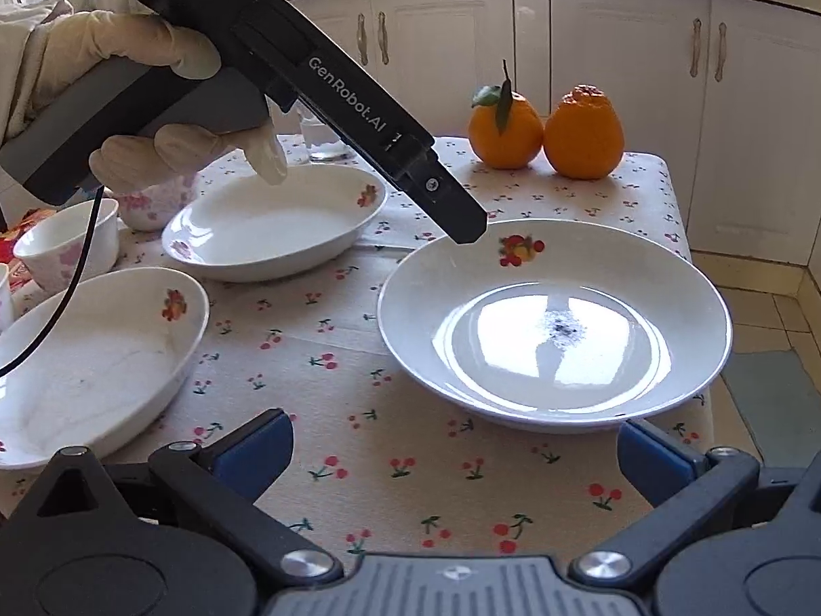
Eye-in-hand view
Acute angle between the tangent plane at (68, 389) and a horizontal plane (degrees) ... 2
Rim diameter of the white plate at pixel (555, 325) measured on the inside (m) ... 0.17
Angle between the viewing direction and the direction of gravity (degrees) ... 56
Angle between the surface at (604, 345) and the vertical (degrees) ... 90
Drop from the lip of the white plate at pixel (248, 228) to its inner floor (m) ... 0.03
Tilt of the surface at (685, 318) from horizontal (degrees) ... 54
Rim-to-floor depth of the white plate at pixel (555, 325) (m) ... 0.03
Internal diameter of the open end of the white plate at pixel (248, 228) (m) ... 0.17
